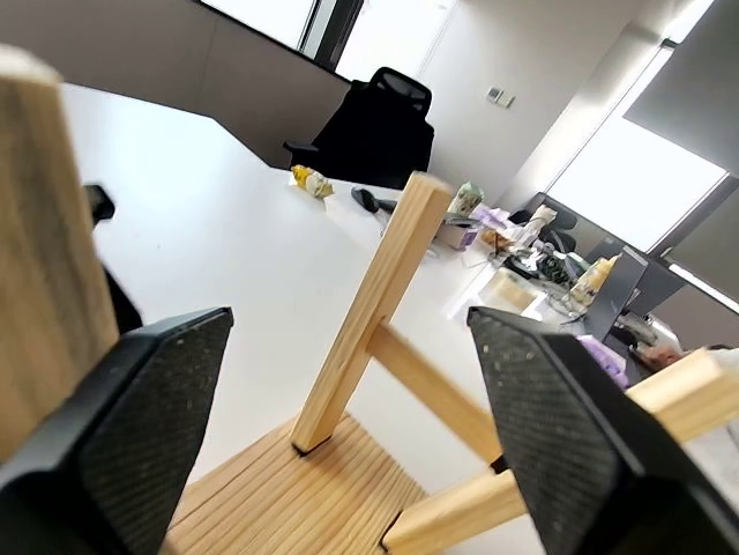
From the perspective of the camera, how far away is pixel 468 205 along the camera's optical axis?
0.973 m

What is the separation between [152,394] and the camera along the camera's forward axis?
0.214ft

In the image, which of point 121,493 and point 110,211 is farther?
point 110,211

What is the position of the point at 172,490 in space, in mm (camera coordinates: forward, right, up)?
(72, -39, -40)

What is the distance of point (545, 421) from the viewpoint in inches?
2.56

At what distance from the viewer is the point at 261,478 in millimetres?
230

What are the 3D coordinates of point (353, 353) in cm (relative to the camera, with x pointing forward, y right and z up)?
(22.6, -0.7, -3.6)

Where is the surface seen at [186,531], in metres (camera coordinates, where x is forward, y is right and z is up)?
(0.189, -0.096, -0.126)

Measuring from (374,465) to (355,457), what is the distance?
0.017 m

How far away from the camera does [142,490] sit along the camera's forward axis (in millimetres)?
62

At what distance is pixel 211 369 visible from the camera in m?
0.089

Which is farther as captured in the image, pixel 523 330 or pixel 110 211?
pixel 110 211

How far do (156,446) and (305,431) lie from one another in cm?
19.5

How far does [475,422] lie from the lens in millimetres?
198

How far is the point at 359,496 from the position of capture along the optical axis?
25.1cm

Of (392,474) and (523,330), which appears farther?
(392,474)

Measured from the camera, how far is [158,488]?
0.067m

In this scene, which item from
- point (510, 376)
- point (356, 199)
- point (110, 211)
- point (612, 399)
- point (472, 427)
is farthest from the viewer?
point (356, 199)

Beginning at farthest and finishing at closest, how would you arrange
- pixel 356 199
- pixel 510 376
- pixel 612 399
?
pixel 356 199
pixel 510 376
pixel 612 399

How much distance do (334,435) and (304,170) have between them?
1.880 feet

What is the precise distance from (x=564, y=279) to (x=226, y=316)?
1073mm

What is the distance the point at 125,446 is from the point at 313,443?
21.6cm
